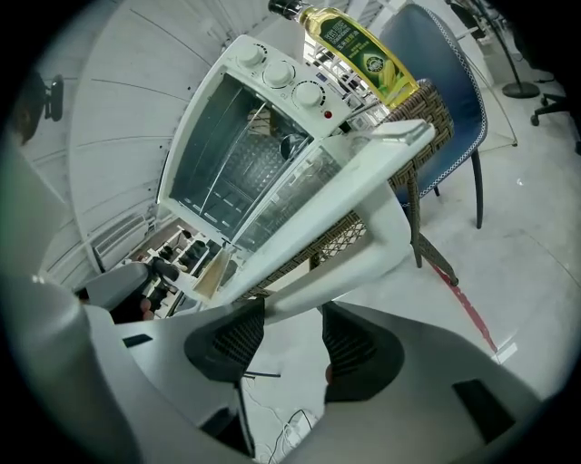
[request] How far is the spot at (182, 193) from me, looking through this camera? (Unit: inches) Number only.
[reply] 12.4
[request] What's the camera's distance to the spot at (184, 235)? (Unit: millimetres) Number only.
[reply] 2820
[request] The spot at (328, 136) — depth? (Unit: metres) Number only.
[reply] 0.199
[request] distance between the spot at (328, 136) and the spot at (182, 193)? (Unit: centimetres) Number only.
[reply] 39.0
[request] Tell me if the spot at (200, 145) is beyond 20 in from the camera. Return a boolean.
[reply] False
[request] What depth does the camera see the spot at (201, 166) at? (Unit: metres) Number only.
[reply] 0.318
